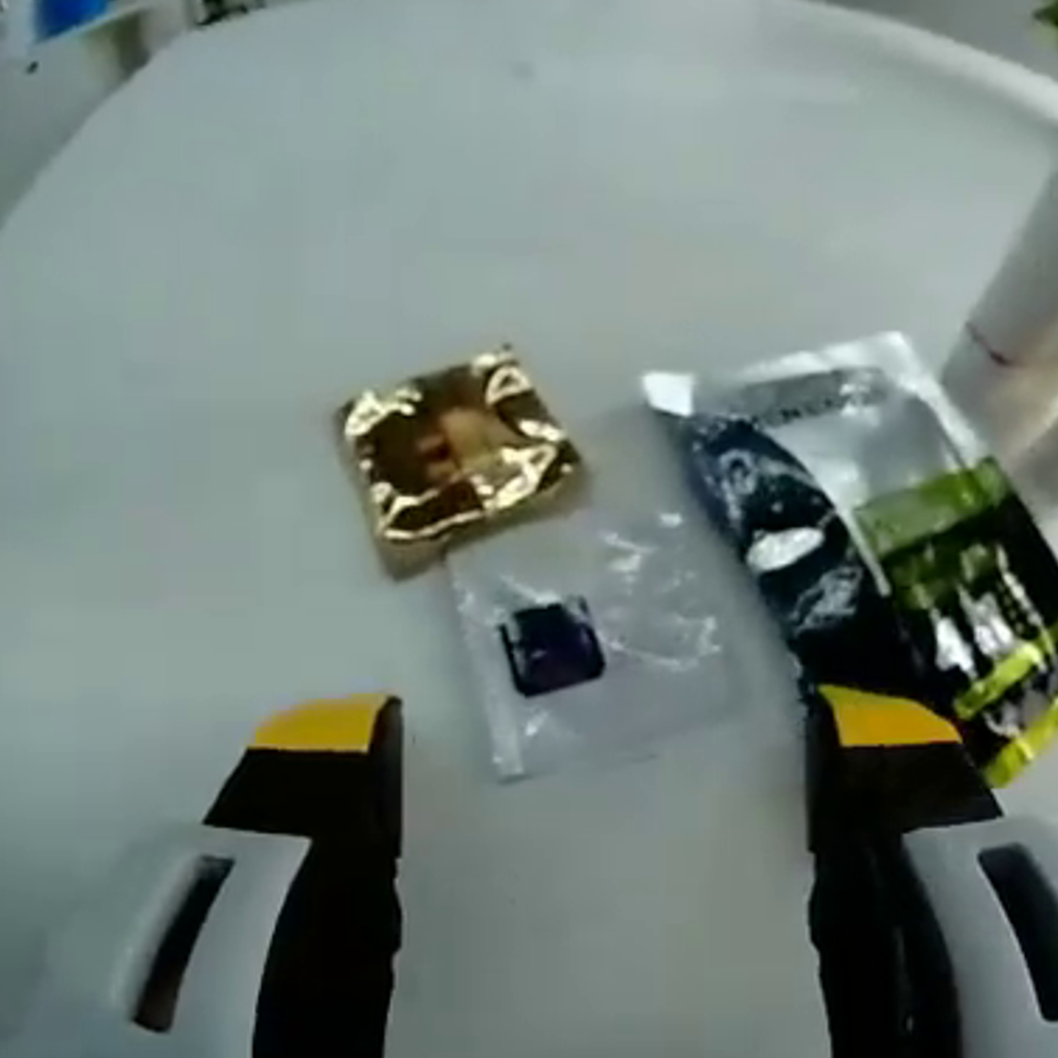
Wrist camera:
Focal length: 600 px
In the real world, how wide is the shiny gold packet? Approximately 0.061 m
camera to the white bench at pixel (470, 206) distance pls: Approximately 0.255 m
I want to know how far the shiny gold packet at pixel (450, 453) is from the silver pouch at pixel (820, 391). Approximately 0.125 m
